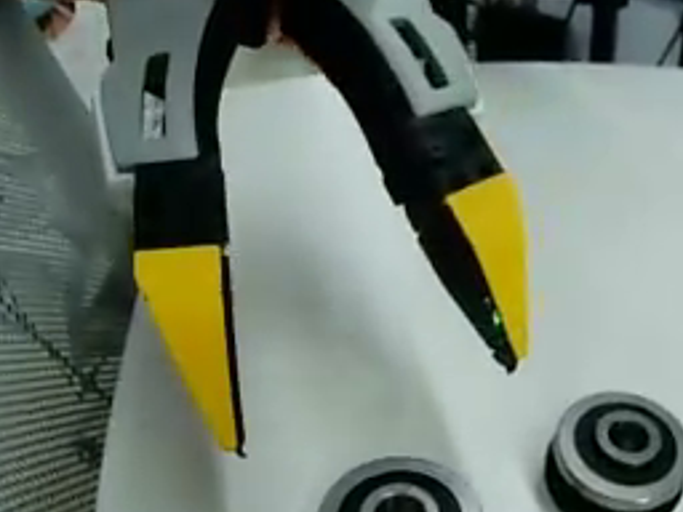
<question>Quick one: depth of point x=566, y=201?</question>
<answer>The depth is 11.8 inches.</answer>
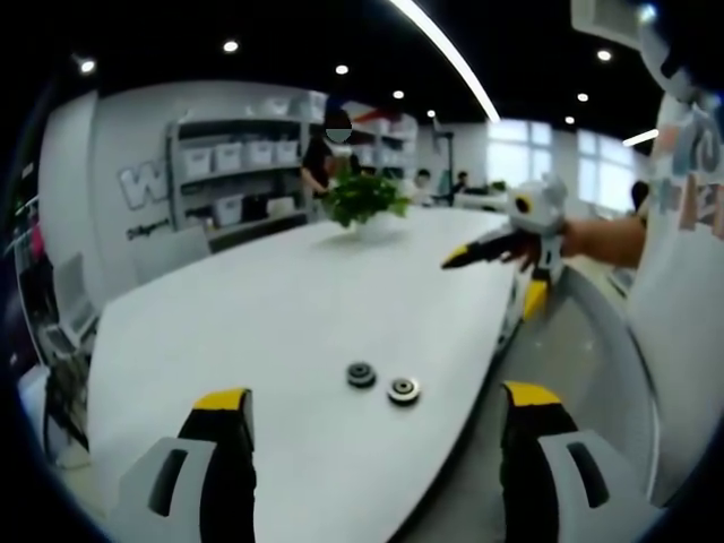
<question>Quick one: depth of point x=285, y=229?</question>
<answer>The depth is 115.2 inches.</answer>
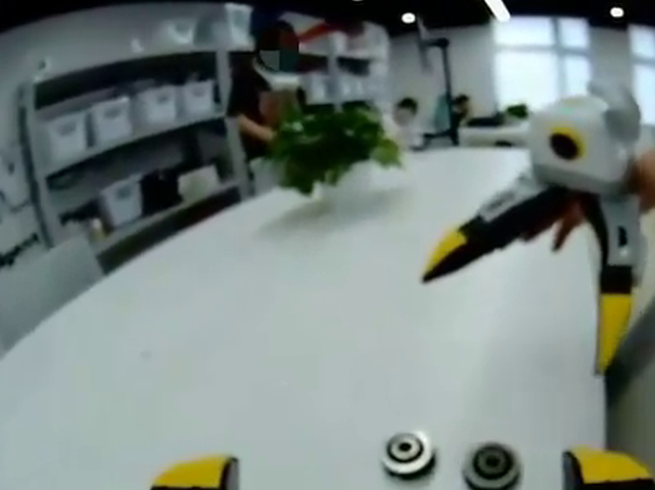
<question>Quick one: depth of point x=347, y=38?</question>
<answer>The depth is 137.5 inches.</answer>
